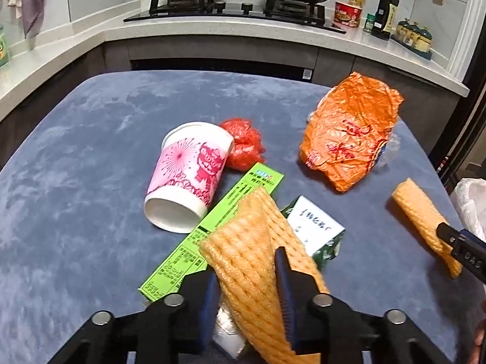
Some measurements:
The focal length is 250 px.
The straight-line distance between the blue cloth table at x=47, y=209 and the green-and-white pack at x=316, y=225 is 271 millimetres.
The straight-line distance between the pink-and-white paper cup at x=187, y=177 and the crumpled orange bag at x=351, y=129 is 188 millimetres.
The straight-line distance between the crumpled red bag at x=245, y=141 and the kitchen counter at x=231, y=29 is 525 millimetres.
